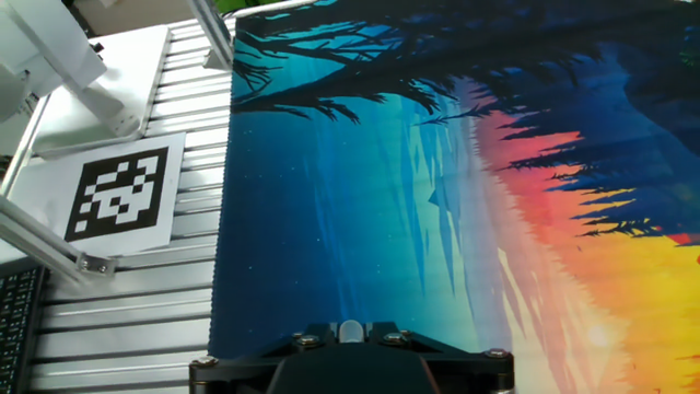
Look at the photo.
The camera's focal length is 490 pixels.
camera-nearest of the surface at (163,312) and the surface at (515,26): the surface at (163,312)
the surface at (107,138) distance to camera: 83 centimeters
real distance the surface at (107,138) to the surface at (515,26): 69 centimeters
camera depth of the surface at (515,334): 54 centimeters
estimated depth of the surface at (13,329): 65 centimeters
